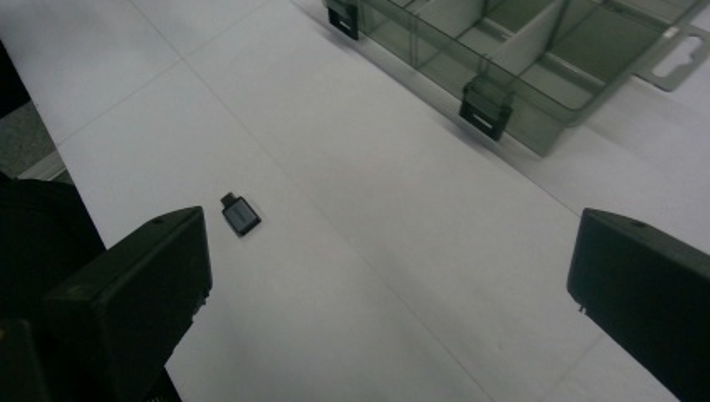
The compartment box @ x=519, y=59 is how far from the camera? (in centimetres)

Roughly 19.8 centimetres.

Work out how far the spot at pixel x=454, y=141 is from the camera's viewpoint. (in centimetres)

About 20.6 centimetres from the camera.

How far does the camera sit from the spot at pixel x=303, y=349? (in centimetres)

I'd estimate 17.3 centimetres.

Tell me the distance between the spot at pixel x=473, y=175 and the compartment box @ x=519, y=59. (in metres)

My estimate is 0.069 metres.

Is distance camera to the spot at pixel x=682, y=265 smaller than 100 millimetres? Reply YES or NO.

YES

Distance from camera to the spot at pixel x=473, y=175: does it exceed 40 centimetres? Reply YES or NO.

NO

